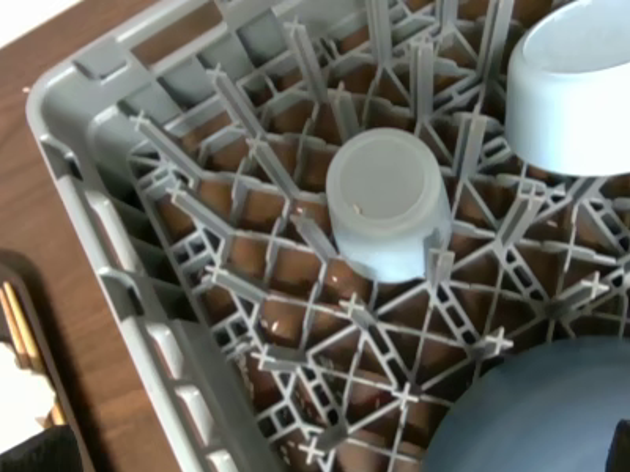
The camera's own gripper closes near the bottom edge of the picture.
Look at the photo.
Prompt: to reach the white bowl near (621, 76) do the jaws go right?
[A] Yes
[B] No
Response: A

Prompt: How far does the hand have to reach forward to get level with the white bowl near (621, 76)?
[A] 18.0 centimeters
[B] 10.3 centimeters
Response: A

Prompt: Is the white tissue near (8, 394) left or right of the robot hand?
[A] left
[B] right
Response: A

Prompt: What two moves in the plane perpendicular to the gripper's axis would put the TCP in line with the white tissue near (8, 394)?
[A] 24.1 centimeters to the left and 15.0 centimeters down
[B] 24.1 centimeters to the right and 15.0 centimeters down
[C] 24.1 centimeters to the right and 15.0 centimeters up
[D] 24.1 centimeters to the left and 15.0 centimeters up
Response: A

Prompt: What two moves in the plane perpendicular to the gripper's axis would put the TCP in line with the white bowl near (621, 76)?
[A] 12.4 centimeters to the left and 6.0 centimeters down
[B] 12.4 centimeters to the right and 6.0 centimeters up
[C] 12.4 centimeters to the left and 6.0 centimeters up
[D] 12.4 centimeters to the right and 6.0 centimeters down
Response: B

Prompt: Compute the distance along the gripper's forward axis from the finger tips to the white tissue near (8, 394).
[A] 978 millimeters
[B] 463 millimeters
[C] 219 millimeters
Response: C

